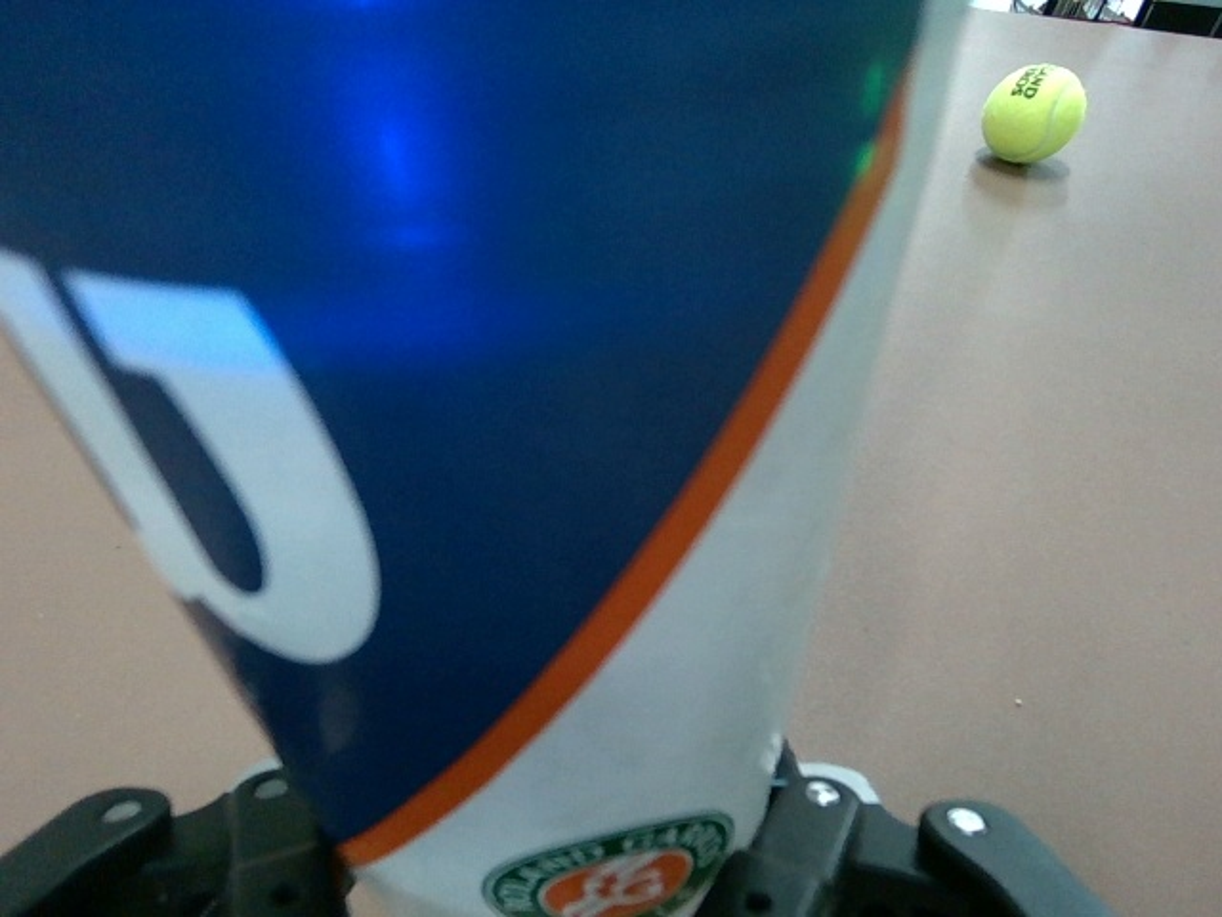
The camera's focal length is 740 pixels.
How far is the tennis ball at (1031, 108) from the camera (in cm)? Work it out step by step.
Physical size ≈ 6.7 cm
Opposite edges: (1014, 74), (1053, 152)
Apparent size = √((1053 − 1014)² + (152 − 74)²) = 87 px
Distance = focal length × physical size / apparent size = 740 × 6.7 / 87 = 57.0 cm
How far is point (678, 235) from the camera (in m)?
0.044
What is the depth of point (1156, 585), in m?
0.275
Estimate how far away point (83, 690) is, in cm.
23.0
